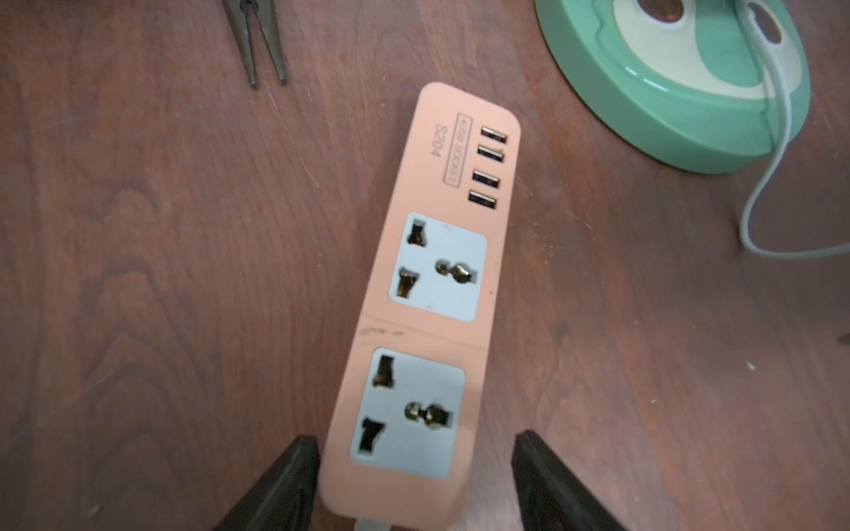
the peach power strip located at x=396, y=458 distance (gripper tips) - 1.2 cm
